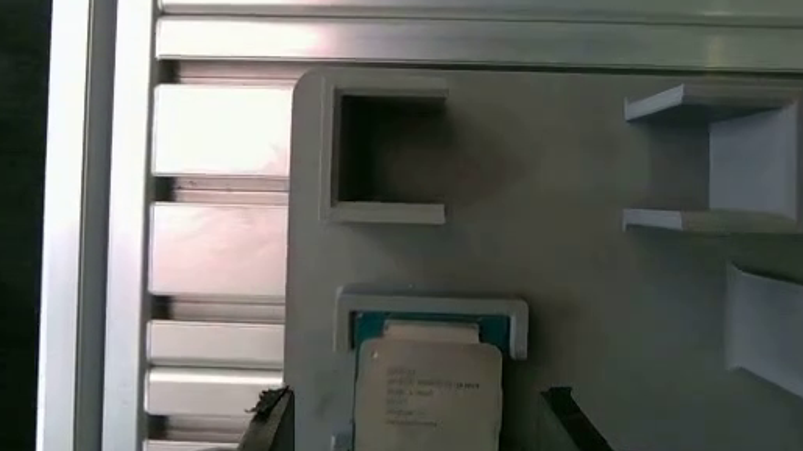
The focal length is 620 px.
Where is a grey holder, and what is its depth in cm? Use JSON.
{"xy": [728, 142], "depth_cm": 18.6}
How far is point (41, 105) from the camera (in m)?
1.06
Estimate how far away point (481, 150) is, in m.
0.20
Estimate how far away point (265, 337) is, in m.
0.21
